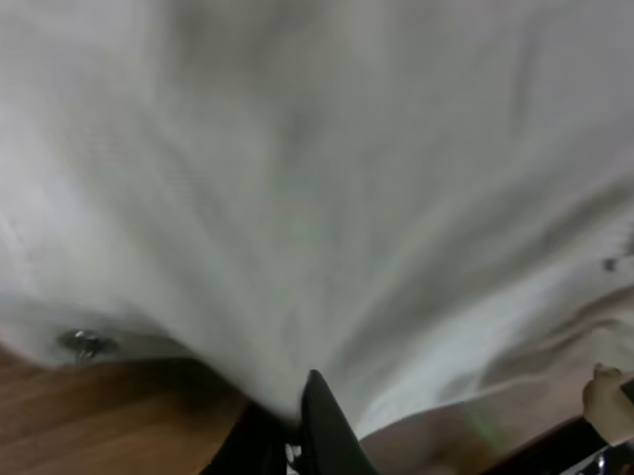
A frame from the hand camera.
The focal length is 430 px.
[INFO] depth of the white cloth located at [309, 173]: 8.2 centimeters
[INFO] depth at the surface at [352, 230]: 9.6 centimeters
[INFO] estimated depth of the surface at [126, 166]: 6.6 centimeters
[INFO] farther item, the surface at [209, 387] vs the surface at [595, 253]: the surface at [595, 253]
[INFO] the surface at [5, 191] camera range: 5.9 centimeters
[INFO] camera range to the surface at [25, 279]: 6.8 centimeters
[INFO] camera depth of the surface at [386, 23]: 6.9 centimeters
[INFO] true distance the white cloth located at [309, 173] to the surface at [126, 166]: 3.3 centimeters
